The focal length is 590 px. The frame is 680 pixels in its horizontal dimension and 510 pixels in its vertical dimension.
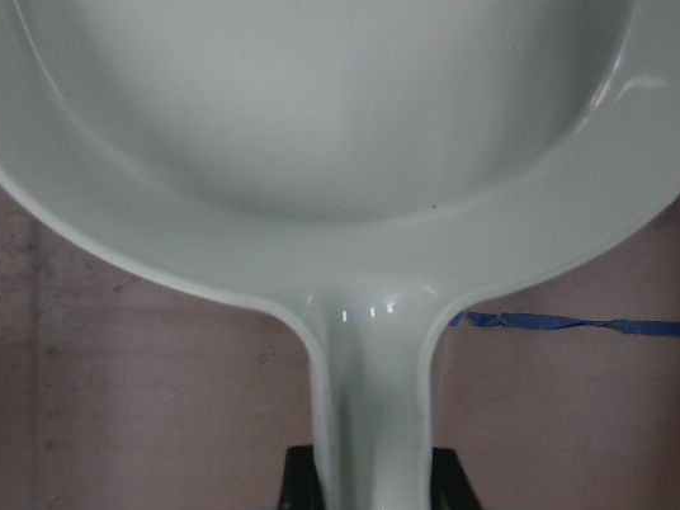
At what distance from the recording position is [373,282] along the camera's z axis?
168mm

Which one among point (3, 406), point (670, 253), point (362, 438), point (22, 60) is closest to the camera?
point (362, 438)

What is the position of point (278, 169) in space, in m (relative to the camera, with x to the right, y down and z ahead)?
(-0.021, -0.029, 0.201)

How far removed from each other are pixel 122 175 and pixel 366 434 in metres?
0.114

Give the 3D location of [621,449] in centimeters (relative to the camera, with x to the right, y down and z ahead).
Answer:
(19.2, 13.3, 40.3)

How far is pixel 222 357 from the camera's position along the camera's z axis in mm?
356

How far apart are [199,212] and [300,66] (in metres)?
0.059

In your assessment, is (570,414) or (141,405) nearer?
(141,405)

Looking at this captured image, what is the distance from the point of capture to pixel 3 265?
0.331 m

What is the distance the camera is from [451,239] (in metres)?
0.189

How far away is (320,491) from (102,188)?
11.3cm

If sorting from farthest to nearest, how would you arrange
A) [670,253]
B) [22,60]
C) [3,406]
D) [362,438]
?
[670,253] → [3,406] → [22,60] → [362,438]

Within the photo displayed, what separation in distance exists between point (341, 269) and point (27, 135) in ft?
0.328

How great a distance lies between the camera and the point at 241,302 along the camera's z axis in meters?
0.165

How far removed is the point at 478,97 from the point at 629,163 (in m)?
0.055

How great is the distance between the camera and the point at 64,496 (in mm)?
356

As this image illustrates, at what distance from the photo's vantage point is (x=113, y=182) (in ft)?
0.618

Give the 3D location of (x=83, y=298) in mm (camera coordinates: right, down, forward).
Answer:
(-149, 25, 340)

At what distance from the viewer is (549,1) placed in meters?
0.199

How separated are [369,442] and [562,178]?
11.0cm

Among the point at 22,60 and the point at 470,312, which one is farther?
the point at 470,312

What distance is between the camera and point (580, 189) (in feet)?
0.631

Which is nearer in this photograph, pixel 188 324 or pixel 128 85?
pixel 128 85
